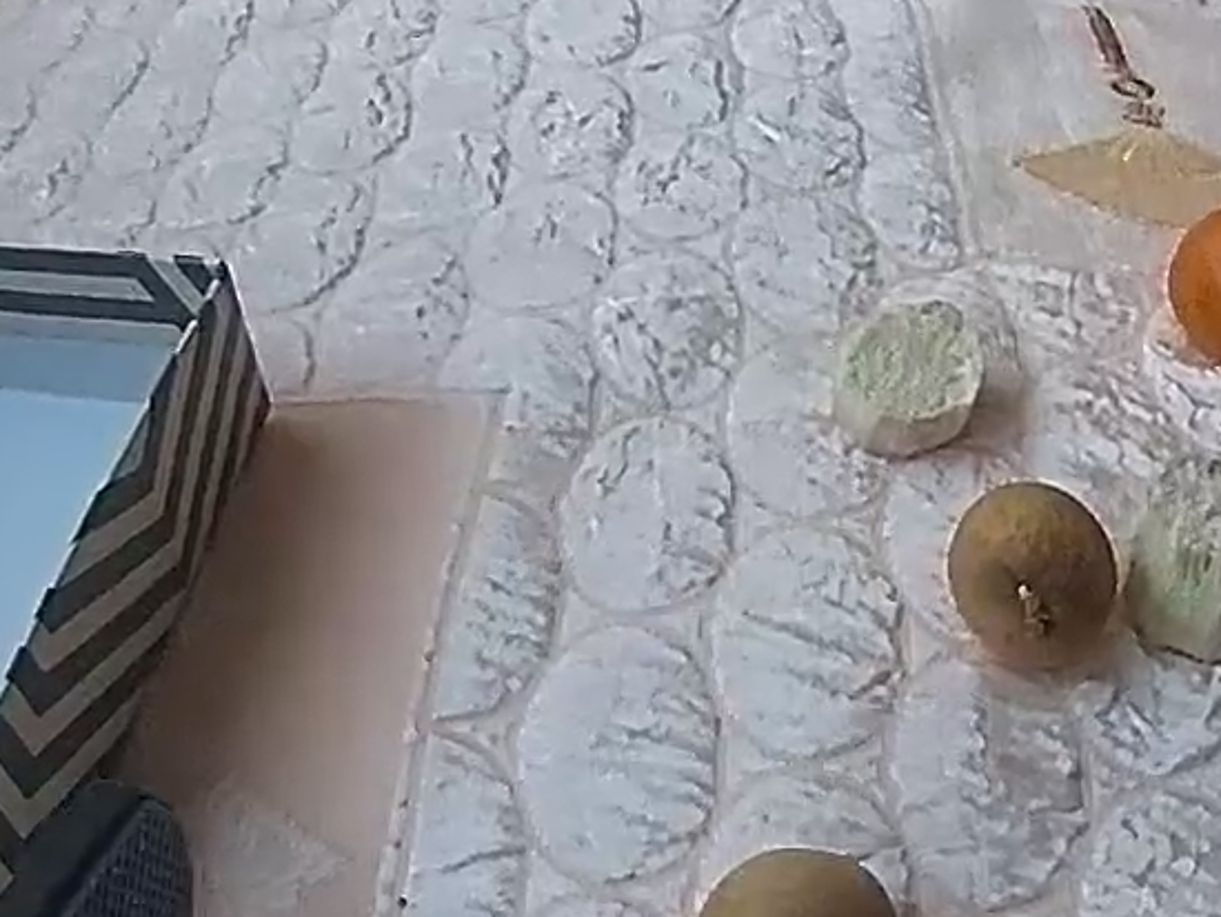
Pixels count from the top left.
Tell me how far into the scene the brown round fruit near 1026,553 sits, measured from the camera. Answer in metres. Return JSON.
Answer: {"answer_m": 0.204}
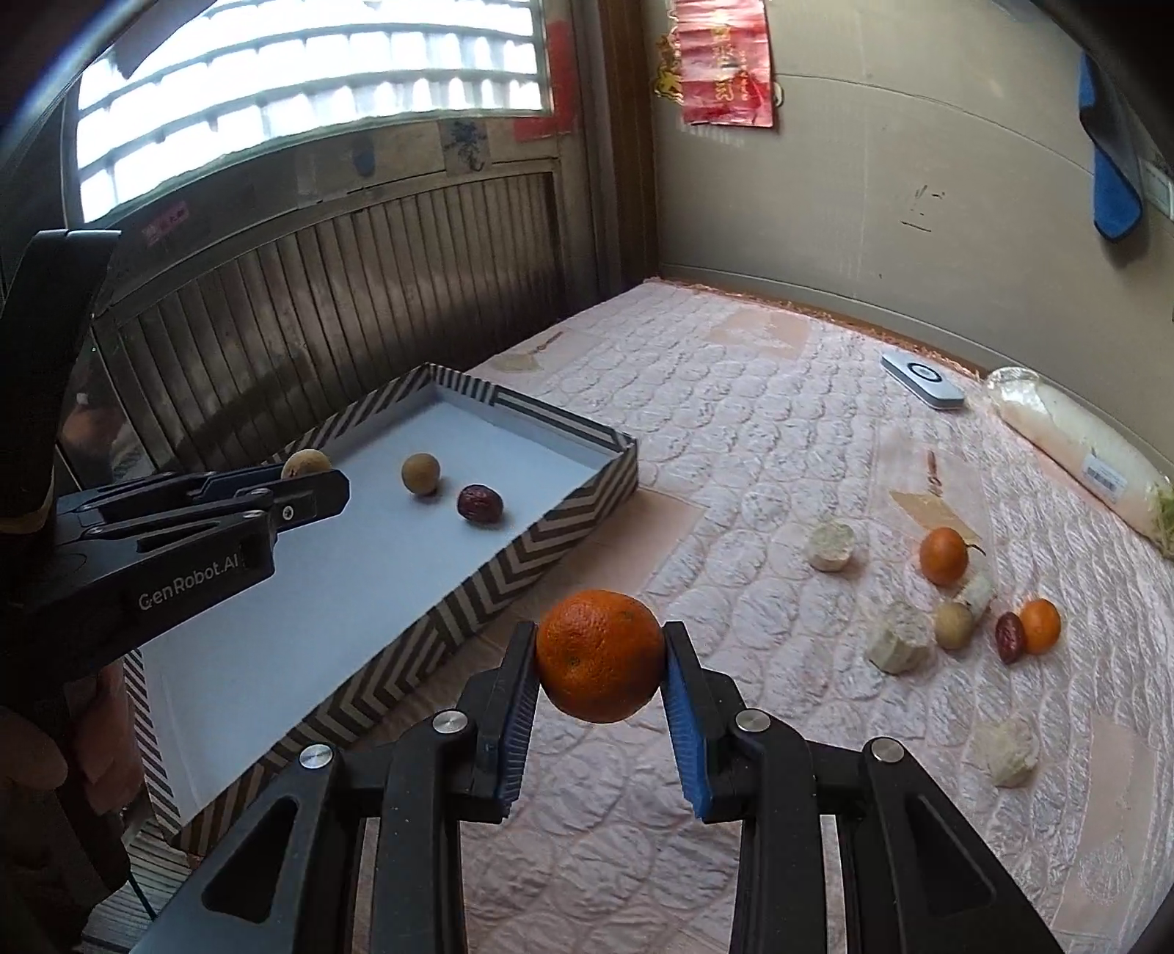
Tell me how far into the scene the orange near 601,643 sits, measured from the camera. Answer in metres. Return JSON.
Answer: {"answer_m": 0.101}
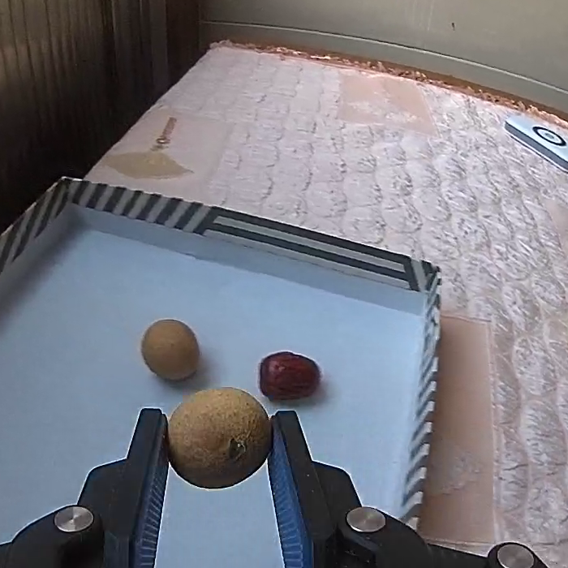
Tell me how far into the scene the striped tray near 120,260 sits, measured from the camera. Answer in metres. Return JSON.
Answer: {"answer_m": 0.289}
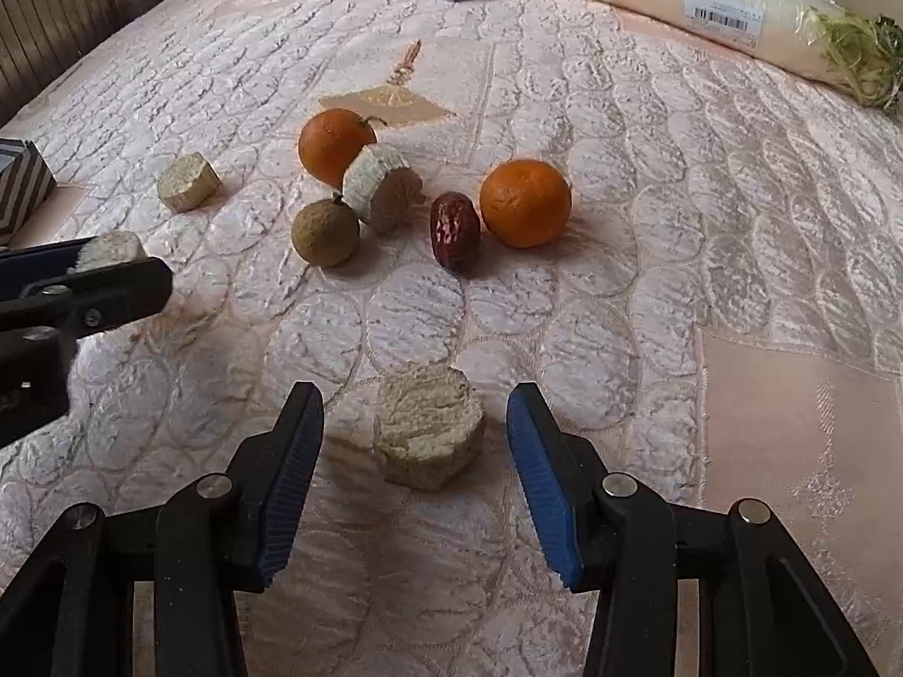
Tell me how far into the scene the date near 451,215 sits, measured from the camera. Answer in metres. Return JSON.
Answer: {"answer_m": 0.156}
